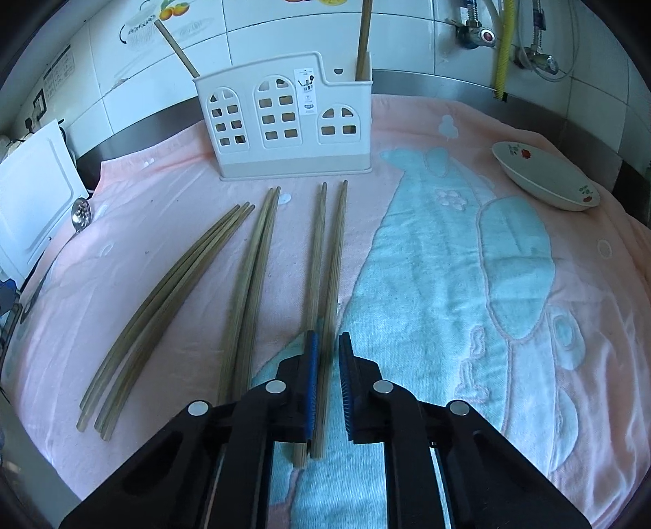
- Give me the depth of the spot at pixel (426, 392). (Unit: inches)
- 4 inches
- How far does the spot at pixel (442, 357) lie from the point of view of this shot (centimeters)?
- 12 centimeters
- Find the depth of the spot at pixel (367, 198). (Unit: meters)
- 0.23 meters
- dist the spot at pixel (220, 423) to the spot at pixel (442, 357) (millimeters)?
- 115 millimeters
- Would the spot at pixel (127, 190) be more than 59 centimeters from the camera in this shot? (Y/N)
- N
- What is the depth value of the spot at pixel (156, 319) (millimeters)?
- 153 millimeters
